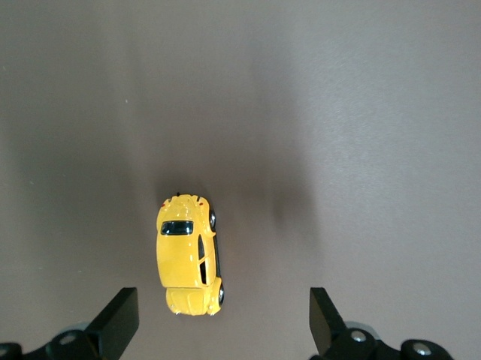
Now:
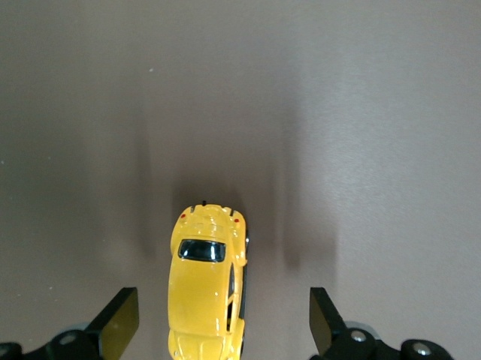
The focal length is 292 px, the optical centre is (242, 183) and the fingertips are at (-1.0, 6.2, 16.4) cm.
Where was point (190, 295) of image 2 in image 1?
[173, 260]
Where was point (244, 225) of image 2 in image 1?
[208, 206]
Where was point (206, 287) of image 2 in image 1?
[183, 253]
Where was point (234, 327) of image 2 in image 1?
[210, 281]
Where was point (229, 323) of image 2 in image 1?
[204, 278]
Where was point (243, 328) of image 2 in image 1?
[220, 283]
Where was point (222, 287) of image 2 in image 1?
[193, 252]
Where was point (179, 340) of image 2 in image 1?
[172, 295]
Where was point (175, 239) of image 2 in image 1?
[159, 222]
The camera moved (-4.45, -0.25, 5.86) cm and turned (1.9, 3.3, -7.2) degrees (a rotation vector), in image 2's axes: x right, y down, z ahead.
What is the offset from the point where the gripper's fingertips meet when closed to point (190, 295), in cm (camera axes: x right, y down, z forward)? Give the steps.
Same point in image 1: (173, 260)
Lens distortion: small
With the camera's turn undone = (173, 260) rotated by (-1.9, -3.3, 7.2) degrees = (144, 261)
Parallax in x = 144 - 190 = -46 px
Pixels from centre = 144 - 242 = -98 px
Depth = (focal length * move right - pixels from centre * move ahead) / parallax = (292 * (-4.45) - (-98) * 5.86) / (-46) = (-1299.4 - (-574.28)) / (-46) = -725.12 / (-46) = 15.8 cm
Right of the camera = (x - centre x) * depth / focal length = (190 - 242) * 15.8 / 292 = -2.8 cm
Down from the camera = (y - centre y) * depth / focal length = (295 - 183) * 15.8 / 292 = 6.1 cm
Offset = (right, down, depth) - fingertips = (-2.8, 6.1, 15.8) - (-1.0, 6.2, 16.4) = (-1.8, -0.1, -0.6) cm
Between the fingers? yes
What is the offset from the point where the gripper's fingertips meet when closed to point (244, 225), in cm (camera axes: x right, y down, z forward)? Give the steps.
Same point in image 1: (208, 206)
Lens distortion: small
With the camera's turn undone = (208, 206) rotated by (-1.9, -3.3, 7.2) degrees = (187, 210)
Parallax in x = 187 - 244 = -57 px
Pixels from centre = 187 - 242 = -55 px
Depth = (focal length * move right - pixels from centre * move ahead) / parallax = (292 * (-4.45) - (-55) * 5.86) / (-57) = (-1299.4 - (-322.3)) / (-57) = -977.1 / (-57) = 17.1 cm
Right of the camera = (x - centre x) * depth / focal length = (244 - 242) * 17.1 / 292 = 0.1 cm
Down from the camera = (y - centre y) * depth / focal length = (225 - 183) * 17.1 / 292 = 2.5 cm
Offset = (right, down, depth) - fingertips = (0.1, 2.5, 17.1) - (-1.0, 6.2, 16.4) = (1.1, -3.7, 0.7) cm
Between the fingers? no
